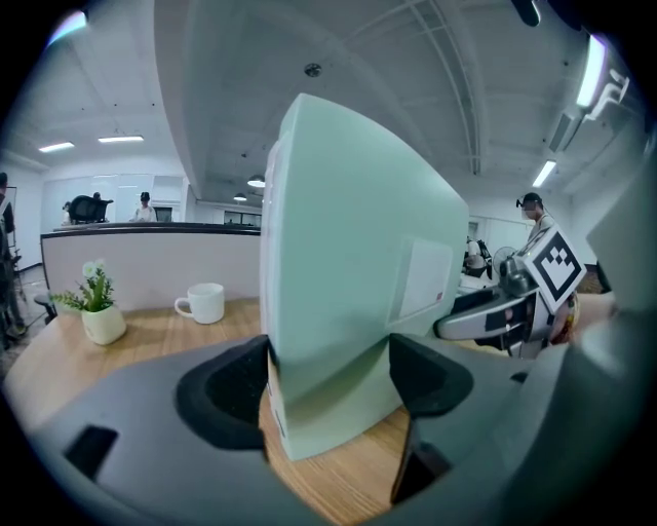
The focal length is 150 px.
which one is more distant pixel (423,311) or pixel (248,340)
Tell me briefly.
Pixel (423,311), by depth.

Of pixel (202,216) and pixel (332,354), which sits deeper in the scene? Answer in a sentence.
Pixel (202,216) is more distant.

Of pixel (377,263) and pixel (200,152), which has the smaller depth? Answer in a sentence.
The nearer one is pixel (377,263).

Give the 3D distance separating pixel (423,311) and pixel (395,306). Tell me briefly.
Roughly 39 millimeters.

